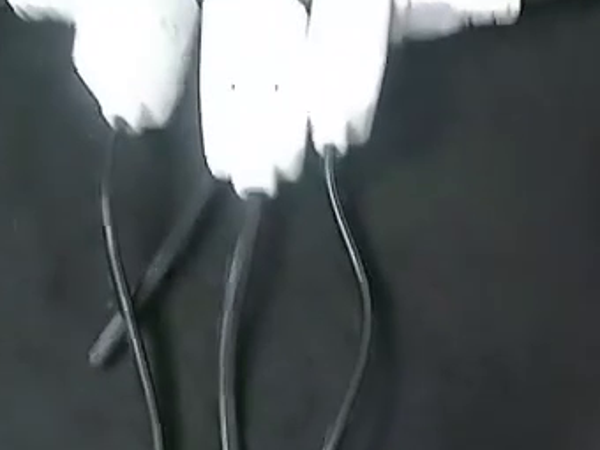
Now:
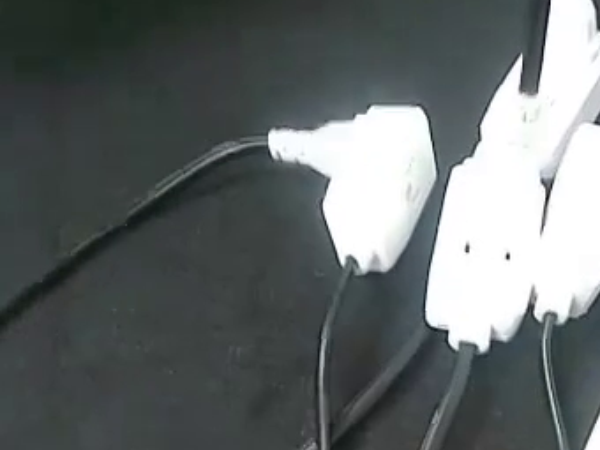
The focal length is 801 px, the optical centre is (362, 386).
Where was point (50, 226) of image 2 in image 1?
out of view
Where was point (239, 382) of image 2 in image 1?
[30, 263]
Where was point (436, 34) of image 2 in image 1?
out of view
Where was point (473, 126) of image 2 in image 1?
out of view
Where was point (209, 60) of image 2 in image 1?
out of view
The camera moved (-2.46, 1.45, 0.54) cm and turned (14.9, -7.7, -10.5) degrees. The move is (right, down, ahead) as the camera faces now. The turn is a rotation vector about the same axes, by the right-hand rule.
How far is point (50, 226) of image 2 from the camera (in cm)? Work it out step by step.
Match in image 1: out of view, so can't triangulate
Depth: about 29.6 cm
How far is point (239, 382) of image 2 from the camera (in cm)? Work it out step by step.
Match in image 1: (30, 263)
Lens distortion: small
Without the rotation = (30, 263) rotated by (-14.9, 7.7, 10.5) degrees = (161, 427)
Parallax in x = 161 - 239 = -78 px
Pixels from centre = 161 - 362 = -201 px
Depth = (focal length * move right - pixels from centre * move ahead) / parallax = (801 * (-2.46) - (-201) * 0.54) / (-78) = (-1970.46 - (-108.54)) / (-78) = -1861.92 / (-78) = 23.9 cm
